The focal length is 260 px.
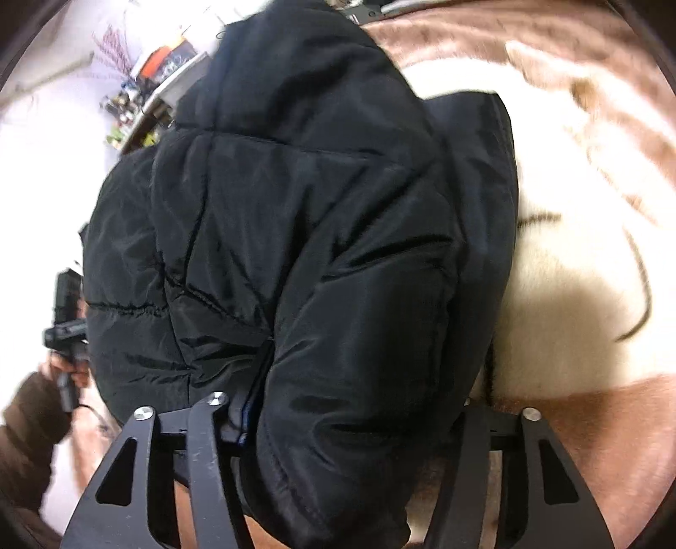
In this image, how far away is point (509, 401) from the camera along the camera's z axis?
0.282 ft

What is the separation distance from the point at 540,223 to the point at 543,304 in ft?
0.14

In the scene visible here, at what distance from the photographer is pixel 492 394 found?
0.300 ft

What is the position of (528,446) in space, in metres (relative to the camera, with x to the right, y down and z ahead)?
(0.058, 0.048, 0.051)

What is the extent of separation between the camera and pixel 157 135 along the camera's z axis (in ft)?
3.43

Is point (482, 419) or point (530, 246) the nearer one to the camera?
point (482, 419)

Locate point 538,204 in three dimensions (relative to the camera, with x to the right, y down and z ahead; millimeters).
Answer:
(104, -42, 100)

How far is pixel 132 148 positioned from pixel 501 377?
194.9cm

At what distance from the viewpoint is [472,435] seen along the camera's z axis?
0.06 metres

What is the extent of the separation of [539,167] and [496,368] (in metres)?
0.11

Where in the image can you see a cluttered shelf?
[161,72]

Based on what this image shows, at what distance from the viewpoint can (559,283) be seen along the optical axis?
8.5cm

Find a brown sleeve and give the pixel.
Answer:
(38, 406)

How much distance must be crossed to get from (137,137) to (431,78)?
1.77m

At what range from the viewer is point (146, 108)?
31.08 inches

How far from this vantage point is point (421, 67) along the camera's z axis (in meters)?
0.17

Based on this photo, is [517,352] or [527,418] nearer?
[527,418]

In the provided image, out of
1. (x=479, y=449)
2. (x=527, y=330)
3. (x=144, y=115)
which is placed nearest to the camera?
(x=479, y=449)

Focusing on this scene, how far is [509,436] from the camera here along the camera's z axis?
0.06m
